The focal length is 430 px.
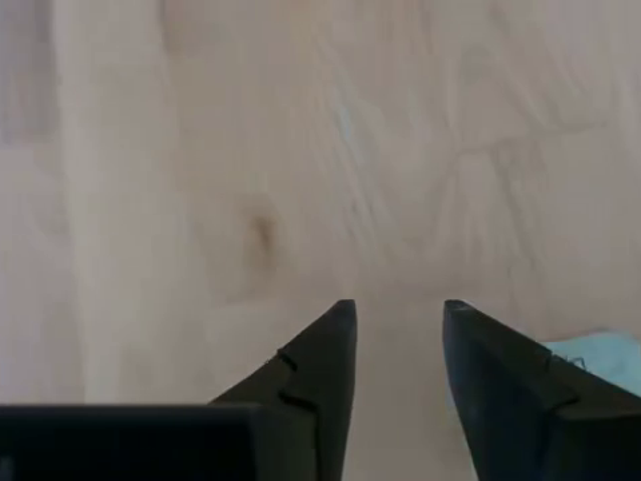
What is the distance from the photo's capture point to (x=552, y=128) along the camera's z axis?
0.432 ft

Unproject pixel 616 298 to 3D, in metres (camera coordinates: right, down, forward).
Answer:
(0.087, 0.017, 0.121)

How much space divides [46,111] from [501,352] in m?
0.183

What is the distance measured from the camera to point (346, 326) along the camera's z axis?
0.289ft

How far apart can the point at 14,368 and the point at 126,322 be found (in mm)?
46

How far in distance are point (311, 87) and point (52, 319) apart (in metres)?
0.123

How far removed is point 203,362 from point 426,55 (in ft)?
0.416

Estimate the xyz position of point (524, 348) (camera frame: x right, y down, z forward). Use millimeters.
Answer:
(36, 19, 75)

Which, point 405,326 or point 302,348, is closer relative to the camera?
point 302,348

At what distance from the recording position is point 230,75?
15.9 cm

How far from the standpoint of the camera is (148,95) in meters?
0.166

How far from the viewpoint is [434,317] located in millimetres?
132

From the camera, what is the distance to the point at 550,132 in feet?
0.431

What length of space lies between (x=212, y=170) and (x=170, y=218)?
2.3 cm

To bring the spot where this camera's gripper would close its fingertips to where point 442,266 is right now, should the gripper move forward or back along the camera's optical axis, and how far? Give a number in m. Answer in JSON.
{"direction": "forward", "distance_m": 0.025}

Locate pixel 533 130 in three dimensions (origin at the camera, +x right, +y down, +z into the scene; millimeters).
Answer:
(68, -35, 133)

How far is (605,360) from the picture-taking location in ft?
0.389

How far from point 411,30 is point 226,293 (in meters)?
0.110

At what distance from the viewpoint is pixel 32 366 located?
16.0cm

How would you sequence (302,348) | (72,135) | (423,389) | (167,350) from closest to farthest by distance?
(302,348) < (423,389) < (167,350) < (72,135)

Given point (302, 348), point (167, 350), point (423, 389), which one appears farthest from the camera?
point (167, 350)

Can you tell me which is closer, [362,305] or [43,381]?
[362,305]

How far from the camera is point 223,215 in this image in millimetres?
152

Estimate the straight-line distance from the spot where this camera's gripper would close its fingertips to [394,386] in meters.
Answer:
0.035

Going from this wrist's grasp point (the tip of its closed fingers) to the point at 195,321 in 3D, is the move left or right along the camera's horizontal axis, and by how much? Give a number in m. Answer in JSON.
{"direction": "left", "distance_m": 0.061}

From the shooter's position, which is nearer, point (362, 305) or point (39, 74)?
point (362, 305)

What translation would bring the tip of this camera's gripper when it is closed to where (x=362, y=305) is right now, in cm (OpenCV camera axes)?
(-0.6, 0.1, 3.0)
